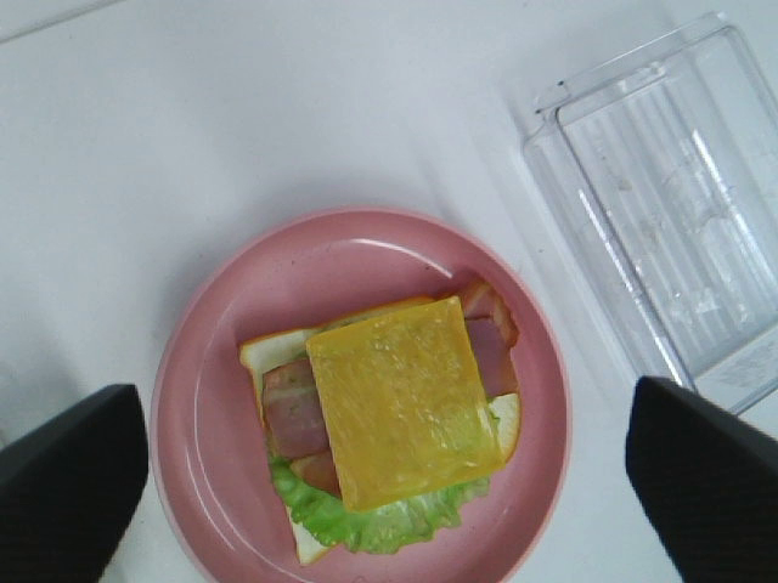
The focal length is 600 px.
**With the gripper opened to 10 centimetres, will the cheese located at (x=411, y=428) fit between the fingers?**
yes

